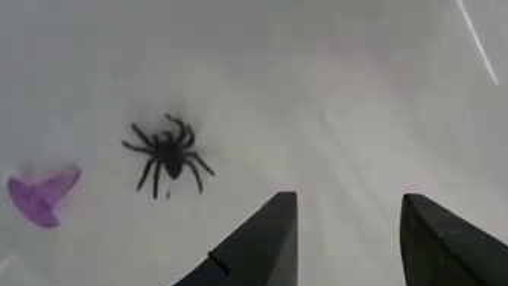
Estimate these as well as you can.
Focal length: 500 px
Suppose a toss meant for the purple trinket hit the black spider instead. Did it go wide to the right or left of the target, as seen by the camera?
Right.
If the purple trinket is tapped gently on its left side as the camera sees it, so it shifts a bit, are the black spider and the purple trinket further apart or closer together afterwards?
Closer together.
